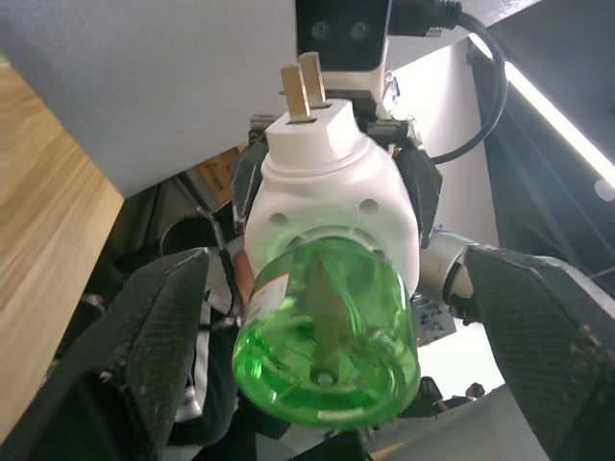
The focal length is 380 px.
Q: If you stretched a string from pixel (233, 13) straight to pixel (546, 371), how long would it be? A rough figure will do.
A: 678 mm
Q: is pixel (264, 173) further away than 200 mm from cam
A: Nope
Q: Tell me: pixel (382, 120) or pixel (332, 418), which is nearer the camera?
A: Pixel (332, 418)
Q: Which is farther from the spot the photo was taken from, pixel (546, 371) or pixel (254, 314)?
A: Pixel (254, 314)
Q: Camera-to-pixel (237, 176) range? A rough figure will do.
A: 152 mm
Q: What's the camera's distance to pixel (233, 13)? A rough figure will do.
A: 612 mm
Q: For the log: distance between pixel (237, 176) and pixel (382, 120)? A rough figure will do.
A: 77 mm
